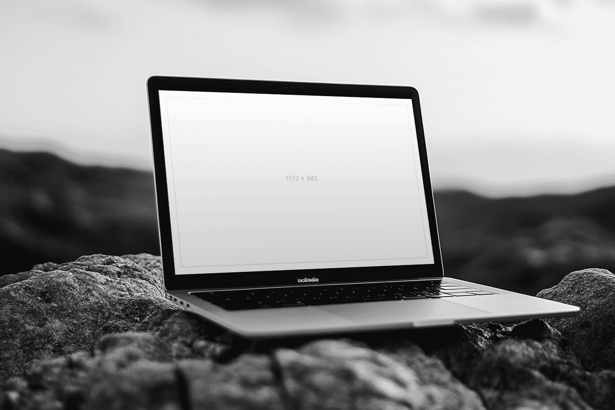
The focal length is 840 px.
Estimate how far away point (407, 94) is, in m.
0.904
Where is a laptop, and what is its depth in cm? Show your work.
Pixel: (304, 211)
Endpoints: (153, 134), (575, 313)
Apparent size = √((575 - 153)² + (313 - 134)²) = 458 px
Physical size ≈ 44.6 cm
Depth = focal length · physical size / apparent size = 840 · 44.6 / 458 = 81.8 cm
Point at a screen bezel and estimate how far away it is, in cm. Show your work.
Pixel: (280, 275)
Endpoints: (154, 154), (434, 228)
Apparent size = √((434 - 154)² + (228 - 154)²) = 290 px
Physical size ≈ 28.4 cm
Depth = focal length · physical size / apparent size = 840 · 28.4 / 290 = 82.3 cm
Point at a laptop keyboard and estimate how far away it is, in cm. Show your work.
Pixel: (334, 294)
Endpoints: (194, 294), (492, 292)
Apparent size = √((492 - 194)² + (294 - 292)²) = 298 px
Physical size ≈ 27.0 cm
Depth = focal length · physical size / apparent size = 840 · 27.0 / 298 = 76.1 cm
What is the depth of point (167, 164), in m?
0.795
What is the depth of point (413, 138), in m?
0.889
